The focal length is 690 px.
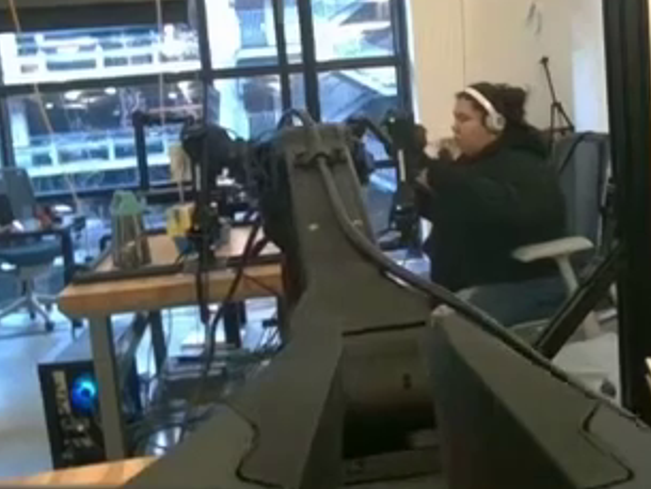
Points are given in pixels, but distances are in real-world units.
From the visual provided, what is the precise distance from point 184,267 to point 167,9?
2928 millimetres

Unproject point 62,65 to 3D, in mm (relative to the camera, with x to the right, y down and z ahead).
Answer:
(-1667, -1139, 4368)

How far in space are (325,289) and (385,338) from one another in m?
0.04

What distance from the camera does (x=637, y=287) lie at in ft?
2.42

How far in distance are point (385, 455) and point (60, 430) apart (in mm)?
2549

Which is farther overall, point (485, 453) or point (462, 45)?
point (462, 45)

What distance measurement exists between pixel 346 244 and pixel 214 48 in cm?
443.5

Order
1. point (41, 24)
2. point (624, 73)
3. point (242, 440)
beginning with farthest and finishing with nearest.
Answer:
point (41, 24) > point (624, 73) > point (242, 440)

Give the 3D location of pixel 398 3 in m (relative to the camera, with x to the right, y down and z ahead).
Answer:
(0.510, -1.699, 4.821)

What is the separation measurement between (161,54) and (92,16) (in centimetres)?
47.9

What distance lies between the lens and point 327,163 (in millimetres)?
411

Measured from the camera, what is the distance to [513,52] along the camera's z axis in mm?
4776

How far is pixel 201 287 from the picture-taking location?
1.93 m

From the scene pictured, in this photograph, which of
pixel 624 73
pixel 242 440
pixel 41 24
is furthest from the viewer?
pixel 41 24

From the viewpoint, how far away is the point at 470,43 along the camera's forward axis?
4.75 m

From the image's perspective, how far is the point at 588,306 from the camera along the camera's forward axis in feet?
2.43

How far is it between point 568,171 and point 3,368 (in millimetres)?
3066

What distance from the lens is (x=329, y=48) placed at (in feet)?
15.82

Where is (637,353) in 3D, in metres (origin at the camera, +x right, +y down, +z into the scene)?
(0.339, 0.118, 0.749)

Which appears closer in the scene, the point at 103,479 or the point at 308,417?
the point at 308,417

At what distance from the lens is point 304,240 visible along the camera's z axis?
0.36 m

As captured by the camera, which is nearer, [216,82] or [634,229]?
[634,229]

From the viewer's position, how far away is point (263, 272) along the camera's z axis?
1.93 m
